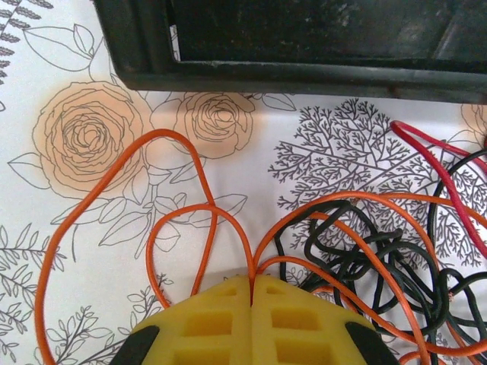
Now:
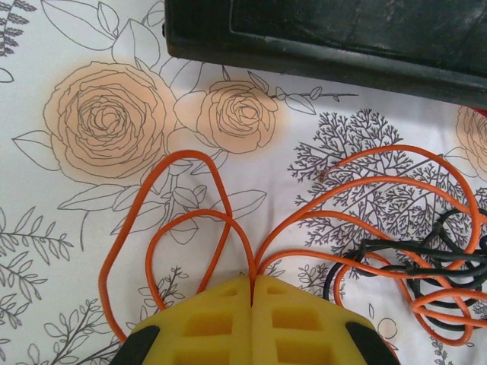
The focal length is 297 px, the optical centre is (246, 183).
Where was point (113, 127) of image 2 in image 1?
[95, 143]
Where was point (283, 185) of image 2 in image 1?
[264, 187]
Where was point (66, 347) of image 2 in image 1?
[66, 351]
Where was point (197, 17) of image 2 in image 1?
moved
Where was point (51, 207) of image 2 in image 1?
[45, 223]
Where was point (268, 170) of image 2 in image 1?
[248, 173]
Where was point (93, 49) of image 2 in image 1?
[72, 71]
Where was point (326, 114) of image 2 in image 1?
[308, 109]
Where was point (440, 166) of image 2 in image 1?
[443, 153]
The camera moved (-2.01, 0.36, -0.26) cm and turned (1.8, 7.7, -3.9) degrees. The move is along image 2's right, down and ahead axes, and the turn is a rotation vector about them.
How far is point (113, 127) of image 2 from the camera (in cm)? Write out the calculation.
In image 1: (95, 143)
Lens distortion: small
Without the rotation = (95, 143) rotated by (-1.8, -7.7, 3.9) degrees = (45, 137)
Disparity in x = 45 - 113 = -68 px
Pixels from centre = 45 - 246 = -201 px
Depth = (focal length * move right - pixels from centre * move ahead) / disparity = (297 * (-2.01) - (-201) * (-0.26)) / (-68) = (-596.97 - 52.26) / (-68) = -649.23 / (-68) = 9.5 cm
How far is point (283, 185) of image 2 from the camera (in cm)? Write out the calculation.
In image 1: (264, 187)
Lens distortion: small
Without the rotation = (264, 187) rotated by (-1.8, -7.7, 3.9) degrees = (223, 196)
Disparity in x = 223 - 283 = -60 px
Pixels from centre = 223 - 246 = -23 px
Depth = (focal length * move right - pixels from centre * move ahead) / disparity = (297 * (-2.01) - (-23) * (-0.26)) / (-60) = (-596.97 - 5.98) / (-60) = -602.95 / (-60) = 10.0 cm
